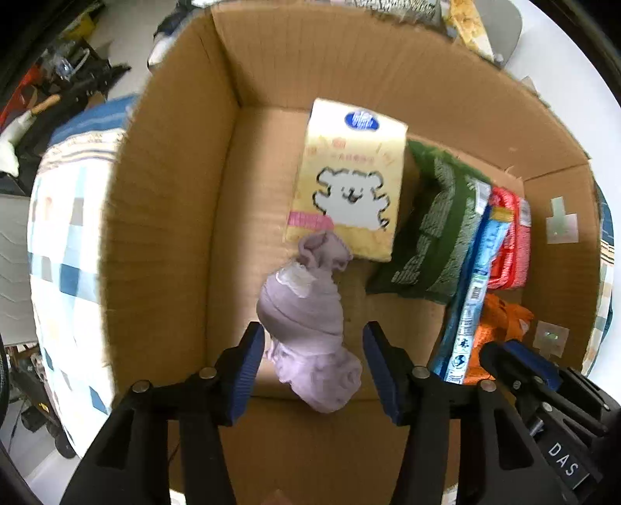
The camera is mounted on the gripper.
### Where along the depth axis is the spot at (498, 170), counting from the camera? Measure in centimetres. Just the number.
19.5

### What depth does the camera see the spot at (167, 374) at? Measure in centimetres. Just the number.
12.0

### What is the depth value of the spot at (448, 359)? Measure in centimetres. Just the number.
14.4

